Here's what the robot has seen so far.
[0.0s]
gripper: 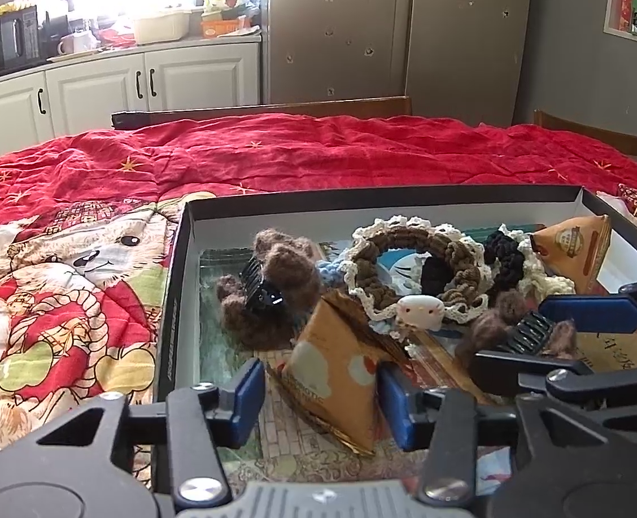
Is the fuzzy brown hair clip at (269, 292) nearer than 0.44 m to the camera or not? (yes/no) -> yes
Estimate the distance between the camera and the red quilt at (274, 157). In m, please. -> 0.402
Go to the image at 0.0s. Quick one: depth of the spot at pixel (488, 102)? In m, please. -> 1.373
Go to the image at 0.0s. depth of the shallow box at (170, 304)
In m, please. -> 0.180
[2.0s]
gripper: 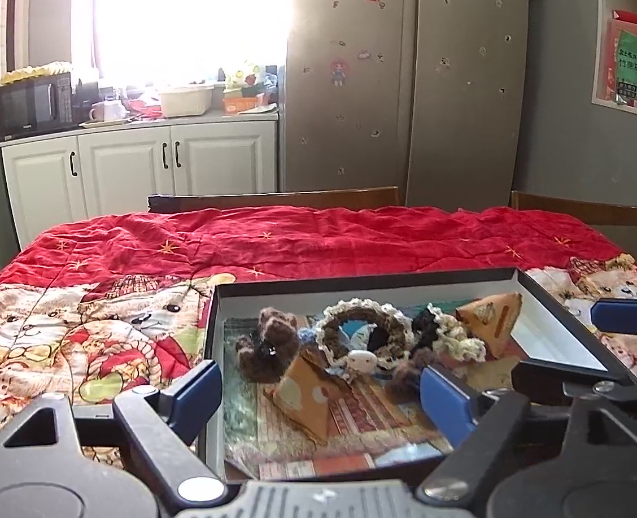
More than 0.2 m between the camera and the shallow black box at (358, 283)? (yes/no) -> yes
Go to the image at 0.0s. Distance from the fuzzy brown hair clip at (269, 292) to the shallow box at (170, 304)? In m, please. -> 0.045
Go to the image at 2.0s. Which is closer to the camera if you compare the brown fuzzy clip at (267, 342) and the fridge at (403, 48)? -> brown fuzzy clip
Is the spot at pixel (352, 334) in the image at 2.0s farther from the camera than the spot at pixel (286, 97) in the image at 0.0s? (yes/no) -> no
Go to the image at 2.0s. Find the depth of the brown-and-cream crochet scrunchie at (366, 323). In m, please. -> 0.345
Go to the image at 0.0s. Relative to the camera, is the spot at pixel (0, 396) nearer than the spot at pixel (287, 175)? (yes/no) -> yes
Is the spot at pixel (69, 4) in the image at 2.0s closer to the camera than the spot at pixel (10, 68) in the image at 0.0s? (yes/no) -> no
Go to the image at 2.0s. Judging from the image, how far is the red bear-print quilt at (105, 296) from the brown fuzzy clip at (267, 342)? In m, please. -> 0.231
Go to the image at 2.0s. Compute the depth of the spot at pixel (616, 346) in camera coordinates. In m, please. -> 0.346
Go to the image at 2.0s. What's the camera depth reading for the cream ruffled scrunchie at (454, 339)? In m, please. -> 0.319
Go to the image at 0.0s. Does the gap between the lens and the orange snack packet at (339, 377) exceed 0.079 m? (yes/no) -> yes
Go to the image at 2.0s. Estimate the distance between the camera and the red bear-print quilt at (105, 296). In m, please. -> 0.421
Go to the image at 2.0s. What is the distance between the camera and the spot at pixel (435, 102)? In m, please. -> 1.399
